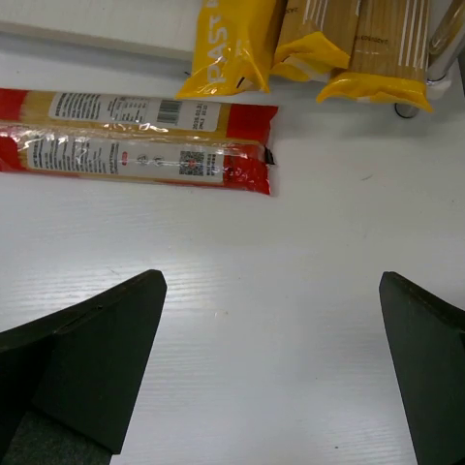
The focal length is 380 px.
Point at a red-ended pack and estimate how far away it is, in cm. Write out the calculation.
Pixel: (123, 138)
Edge pixels: (120, 179), (128, 96)
Apparent size = sqrt((128 - 120)^2 + (179 - 96)^2) = 83 px
Real size ≈ 8.2 cm
Distance = focal length * real size / apparent size = 380 * 8.2 / 83 = 37.5 cm
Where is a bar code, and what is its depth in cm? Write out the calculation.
Pixel: (192, 160)
Edge pixels: (180, 163), (204, 164)
Apparent size = sqrt((204 - 180)^2 + (164 - 163)^2) = 24 px
Real size ≈ 2.2 cm
Distance = focal length * real size / apparent size = 380 * 2.2 / 24 = 34.8 cm
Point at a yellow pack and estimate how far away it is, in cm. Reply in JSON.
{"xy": [236, 38], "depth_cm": 27.9}
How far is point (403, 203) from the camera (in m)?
0.376
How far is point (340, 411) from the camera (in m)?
0.341
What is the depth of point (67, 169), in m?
0.365
